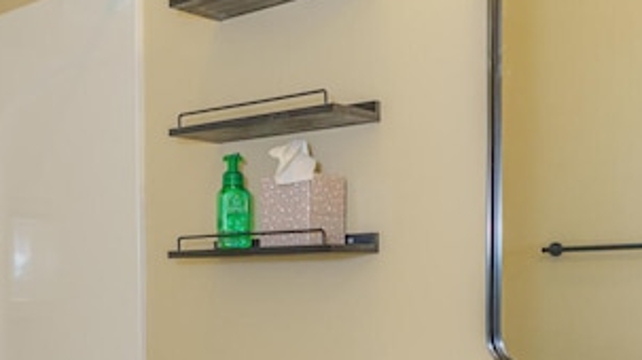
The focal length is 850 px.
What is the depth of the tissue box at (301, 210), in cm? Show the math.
Endpoints: (257, 210), (346, 210)
Real span: about 17.4 cm
Span in pixels = 346 - 257 = 89 px
Depth = focal length * real span / span in pixels = 850 * 17.4 / 89 = 166.2 cm
